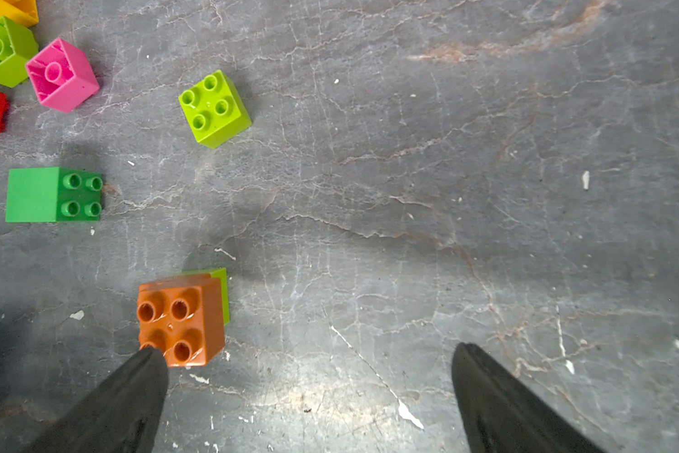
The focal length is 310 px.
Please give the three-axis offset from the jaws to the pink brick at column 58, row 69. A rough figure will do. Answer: left by 18 cm; up by 6 cm; forward by 16 cm
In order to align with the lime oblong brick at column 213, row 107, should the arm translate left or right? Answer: left
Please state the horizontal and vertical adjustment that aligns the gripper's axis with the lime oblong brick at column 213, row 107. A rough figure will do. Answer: left by 6 cm; up by 5 cm
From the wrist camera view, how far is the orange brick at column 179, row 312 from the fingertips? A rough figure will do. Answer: roughly 7 cm
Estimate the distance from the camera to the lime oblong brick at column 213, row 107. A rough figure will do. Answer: roughly 18 cm
